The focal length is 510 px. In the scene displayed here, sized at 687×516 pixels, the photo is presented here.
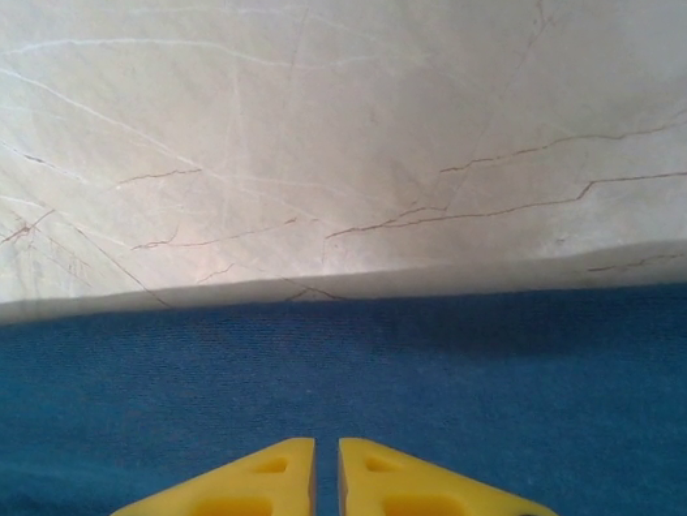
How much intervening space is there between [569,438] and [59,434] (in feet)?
0.521

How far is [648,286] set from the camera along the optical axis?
0.315 ft

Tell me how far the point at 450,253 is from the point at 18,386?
0.148m

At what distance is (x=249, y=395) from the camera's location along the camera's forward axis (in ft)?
0.439

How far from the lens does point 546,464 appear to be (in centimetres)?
11.8

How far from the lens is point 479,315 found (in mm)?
106

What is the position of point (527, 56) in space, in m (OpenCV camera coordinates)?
(0.030, -0.032, 0.085)

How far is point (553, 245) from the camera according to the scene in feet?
0.322

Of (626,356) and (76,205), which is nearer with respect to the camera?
(626,356)

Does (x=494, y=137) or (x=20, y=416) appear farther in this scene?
(x=20, y=416)

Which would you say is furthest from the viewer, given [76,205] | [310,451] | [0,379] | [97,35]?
[0,379]

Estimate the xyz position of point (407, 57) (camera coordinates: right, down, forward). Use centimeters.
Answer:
(1.1, -3.4, 9.0)

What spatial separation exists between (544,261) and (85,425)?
0.148 meters

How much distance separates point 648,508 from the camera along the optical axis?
0.116 metres

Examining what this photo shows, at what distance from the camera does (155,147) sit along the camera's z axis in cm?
11.2

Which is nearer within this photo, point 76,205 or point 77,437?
point 76,205

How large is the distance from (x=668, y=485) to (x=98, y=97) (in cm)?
15.0

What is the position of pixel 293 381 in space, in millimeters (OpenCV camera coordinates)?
(-12, 31, 127)

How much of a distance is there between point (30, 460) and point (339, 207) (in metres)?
0.166

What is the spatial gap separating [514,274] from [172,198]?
7.7cm

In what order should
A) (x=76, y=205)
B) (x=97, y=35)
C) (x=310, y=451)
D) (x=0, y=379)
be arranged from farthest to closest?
1. (x=0, y=379)
2. (x=76, y=205)
3. (x=97, y=35)
4. (x=310, y=451)

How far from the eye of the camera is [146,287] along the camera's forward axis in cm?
13.4

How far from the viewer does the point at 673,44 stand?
79 mm
